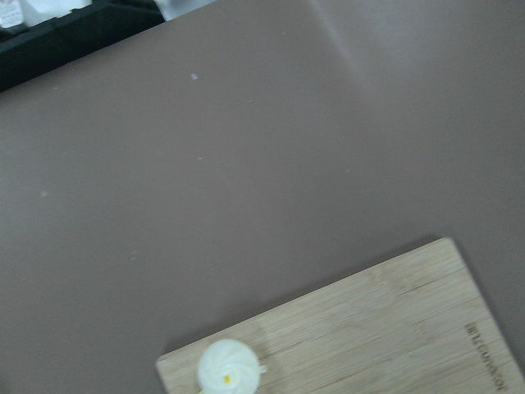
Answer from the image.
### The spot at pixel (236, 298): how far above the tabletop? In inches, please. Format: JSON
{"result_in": 0.0}

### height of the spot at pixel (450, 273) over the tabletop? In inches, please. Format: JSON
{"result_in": 0.6}

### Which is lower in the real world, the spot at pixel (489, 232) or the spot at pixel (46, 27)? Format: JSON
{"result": "spot at pixel (489, 232)"}

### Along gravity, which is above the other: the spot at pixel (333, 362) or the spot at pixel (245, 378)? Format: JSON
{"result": "spot at pixel (245, 378)"}

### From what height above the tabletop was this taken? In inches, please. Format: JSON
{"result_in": 16.3}

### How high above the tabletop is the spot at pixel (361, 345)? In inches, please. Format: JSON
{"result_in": 0.6}

